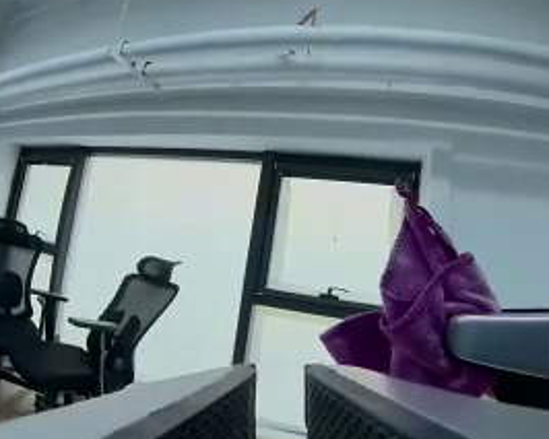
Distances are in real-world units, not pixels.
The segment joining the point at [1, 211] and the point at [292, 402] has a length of 10.2 ft.
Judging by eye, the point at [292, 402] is 5.7 ft from the camera.
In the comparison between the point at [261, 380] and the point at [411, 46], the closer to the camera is the point at [411, 46].
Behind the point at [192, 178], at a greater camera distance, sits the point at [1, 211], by 1.2 ft.
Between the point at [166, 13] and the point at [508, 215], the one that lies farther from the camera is the point at [166, 13].
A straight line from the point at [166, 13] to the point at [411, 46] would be 5.6 ft long.
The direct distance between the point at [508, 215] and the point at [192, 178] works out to 6.3 ft.
